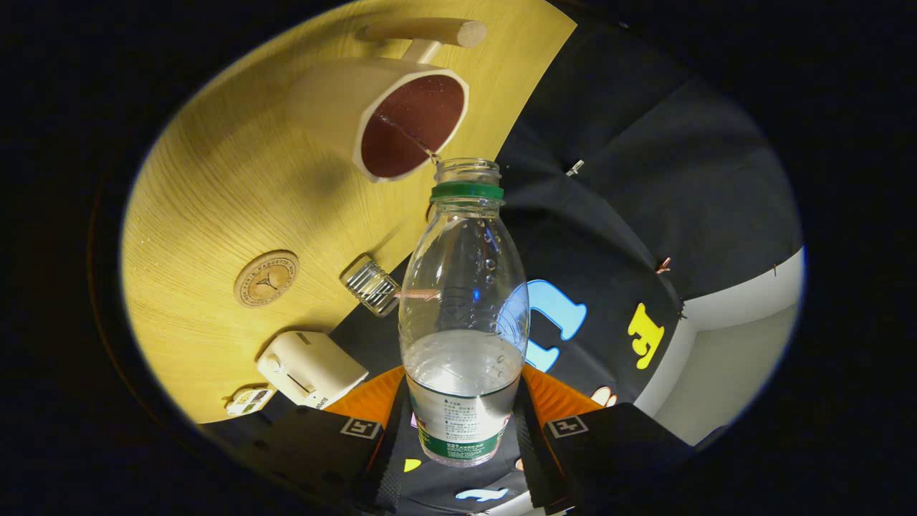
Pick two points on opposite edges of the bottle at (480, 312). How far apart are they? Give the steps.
Real span ≈ 5.8 cm
Endpoints: (399, 312), (529, 312)
Span in pixels = 529 - 399 = 130 px
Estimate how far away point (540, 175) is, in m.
0.875
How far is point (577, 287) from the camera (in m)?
0.805
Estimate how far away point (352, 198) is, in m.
0.286
